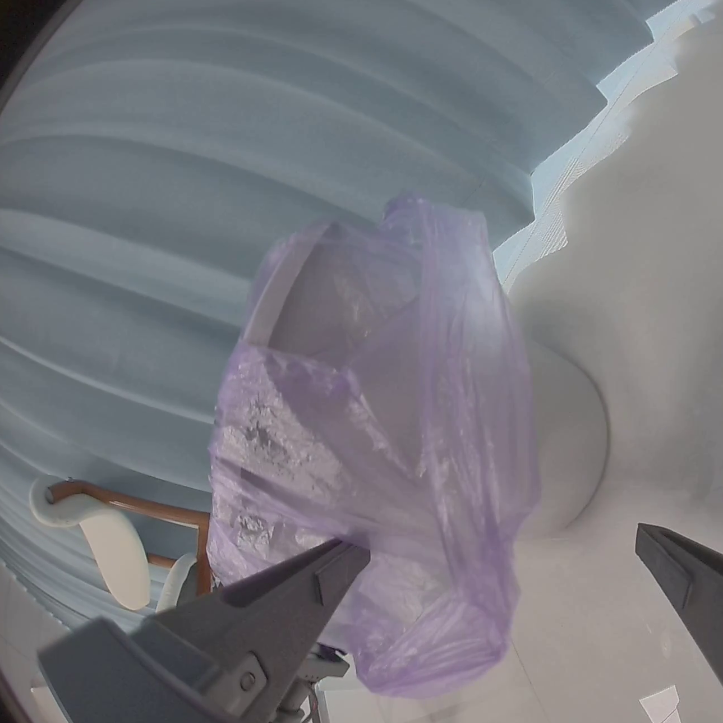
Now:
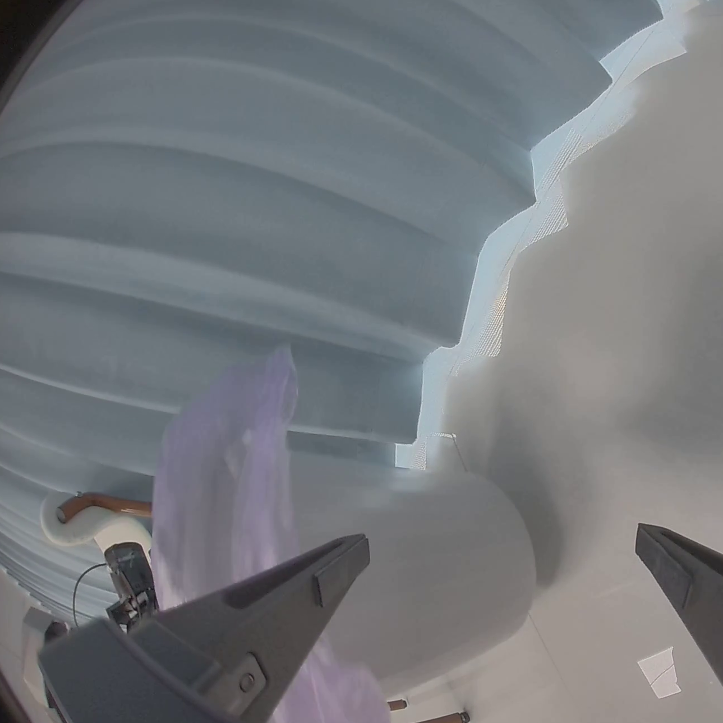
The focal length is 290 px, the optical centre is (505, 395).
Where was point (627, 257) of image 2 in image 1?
[620, 268]
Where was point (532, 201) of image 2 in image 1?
[531, 220]
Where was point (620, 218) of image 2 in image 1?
[613, 232]
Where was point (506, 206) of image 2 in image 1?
[507, 224]
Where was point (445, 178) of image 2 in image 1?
[444, 195]
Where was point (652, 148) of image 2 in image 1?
[645, 164]
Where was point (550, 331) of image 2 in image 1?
[544, 345]
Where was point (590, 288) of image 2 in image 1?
[584, 301]
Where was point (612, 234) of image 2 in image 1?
[606, 248]
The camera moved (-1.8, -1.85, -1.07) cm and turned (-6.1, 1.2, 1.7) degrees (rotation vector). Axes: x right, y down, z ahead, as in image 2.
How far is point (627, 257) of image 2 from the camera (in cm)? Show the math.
Match in image 1: (620, 268)
Lens distortion: too large to triangulate
Estimated depth ≈ 27.1 cm
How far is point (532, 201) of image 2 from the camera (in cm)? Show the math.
Match in image 1: (531, 220)
Lens distortion: too large to triangulate
Estimated depth ≈ 37.3 cm
